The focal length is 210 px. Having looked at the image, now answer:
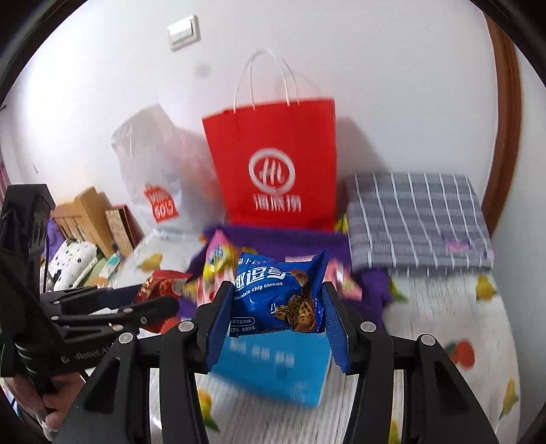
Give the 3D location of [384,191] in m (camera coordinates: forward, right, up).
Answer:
(0.407, 0.231, 0.088)

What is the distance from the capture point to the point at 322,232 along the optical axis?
1.311ft

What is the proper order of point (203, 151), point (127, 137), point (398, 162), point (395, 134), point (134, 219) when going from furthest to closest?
point (134, 219), point (203, 151), point (398, 162), point (395, 134), point (127, 137)

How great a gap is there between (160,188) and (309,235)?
0.33m

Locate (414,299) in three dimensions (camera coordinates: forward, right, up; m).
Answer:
(0.287, 0.232, -0.113)

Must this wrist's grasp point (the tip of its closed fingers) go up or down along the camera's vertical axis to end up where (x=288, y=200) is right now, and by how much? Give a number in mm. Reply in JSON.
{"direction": "up", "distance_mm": 96}

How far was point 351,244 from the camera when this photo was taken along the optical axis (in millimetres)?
350

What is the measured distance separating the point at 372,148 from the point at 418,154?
0.391ft

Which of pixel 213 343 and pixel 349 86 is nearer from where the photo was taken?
pixel 213 343

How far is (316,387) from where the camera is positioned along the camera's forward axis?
0.566 feet

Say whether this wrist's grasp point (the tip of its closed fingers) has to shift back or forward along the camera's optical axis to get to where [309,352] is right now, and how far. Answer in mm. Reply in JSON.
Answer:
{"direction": "forward", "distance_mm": 76}

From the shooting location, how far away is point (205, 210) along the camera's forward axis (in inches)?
17.64

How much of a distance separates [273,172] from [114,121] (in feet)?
2.05

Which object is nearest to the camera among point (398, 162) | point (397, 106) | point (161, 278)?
point (161, 278)

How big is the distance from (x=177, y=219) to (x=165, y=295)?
1.100ft

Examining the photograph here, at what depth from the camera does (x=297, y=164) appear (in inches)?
13.45

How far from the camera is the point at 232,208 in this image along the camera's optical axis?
441 millimetres

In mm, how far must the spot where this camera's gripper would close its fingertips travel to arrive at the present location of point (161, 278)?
109

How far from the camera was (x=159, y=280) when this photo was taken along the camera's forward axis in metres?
0.16

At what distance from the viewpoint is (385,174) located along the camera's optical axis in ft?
1.38

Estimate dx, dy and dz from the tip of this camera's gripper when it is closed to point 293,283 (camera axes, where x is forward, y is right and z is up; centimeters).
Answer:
(-2.1, 0.8, 0.9)

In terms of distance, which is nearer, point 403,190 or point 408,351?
point 408,351

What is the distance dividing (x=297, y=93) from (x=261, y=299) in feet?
1.41

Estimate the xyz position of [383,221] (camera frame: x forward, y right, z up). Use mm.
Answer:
(361, 200, 21)

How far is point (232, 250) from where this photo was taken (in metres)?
0.35

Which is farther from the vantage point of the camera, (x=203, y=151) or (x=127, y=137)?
(x=203, y=151)

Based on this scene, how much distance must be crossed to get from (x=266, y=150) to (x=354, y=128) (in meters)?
0.21
